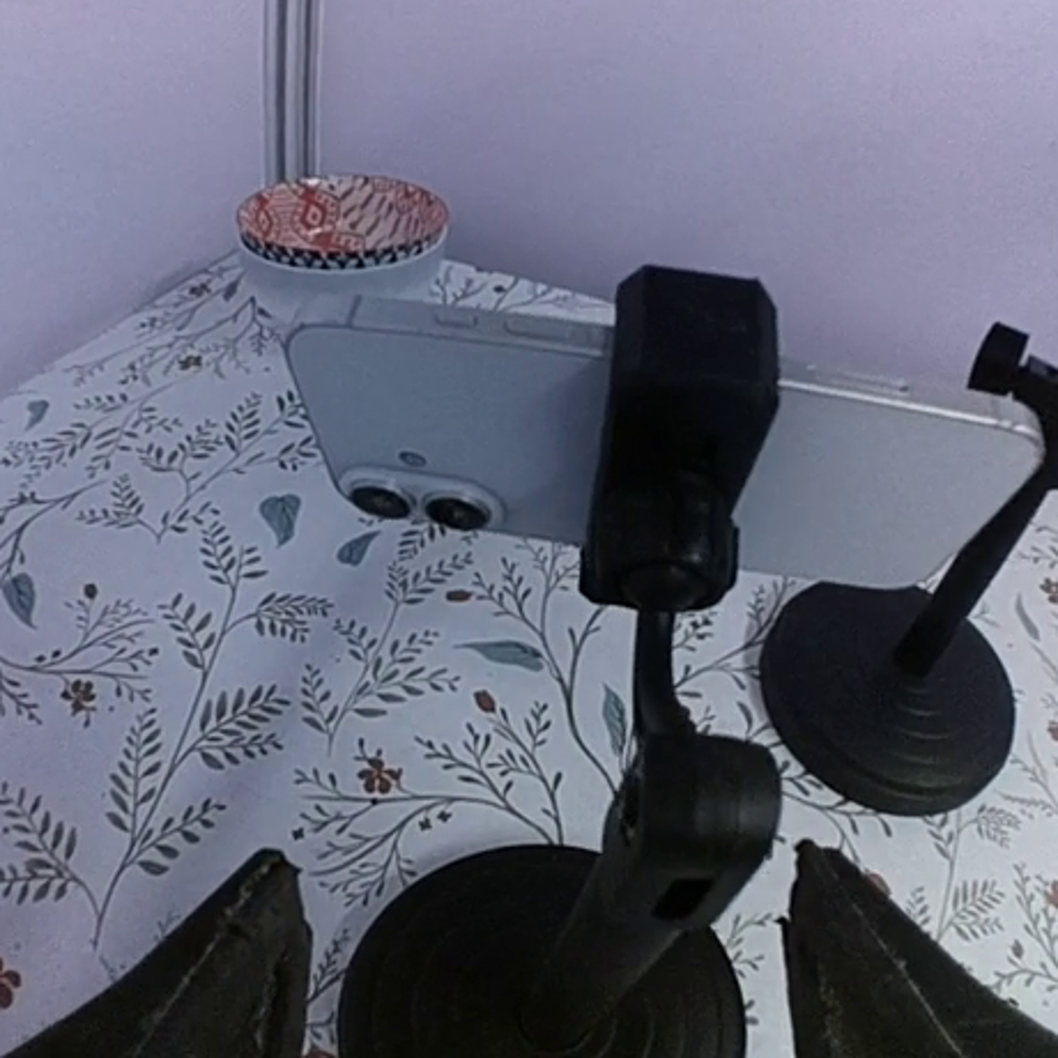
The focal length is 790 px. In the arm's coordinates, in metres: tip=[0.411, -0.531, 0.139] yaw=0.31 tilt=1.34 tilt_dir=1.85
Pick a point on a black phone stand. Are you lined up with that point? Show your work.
Black phone stand: pixel (886, 691)
Where the gripper would land, going straight down: (492, 1045)
Gap right in the image ~ 0.141 m
Gap up in the image ~ 0.124 m
Image right, in the arm's axes = (cos(yaw), sin(yaw)) = (cos(0.31), sin(0.31)) = (0.952, 0.305)
Image up, in the arm's axes = (-sin(yaw), cos(yaw)) = (-0.305, 0.952)
Move = gap right * image right + gap up * image up = 0.141 * (0.952, 0.305) + 0.124 * (-0.305, 0.952) = (0.096, 0.161) m
Target = tip + move = (0.411, -0.531) + (0.096, 0.161) = (0.507, -0.370) m
Length of the move = sqrt(0.096**2 + 0.161**2) = 0.187 m
Lined up (within 0.02 m)? 0.187 >= 0.02, so no
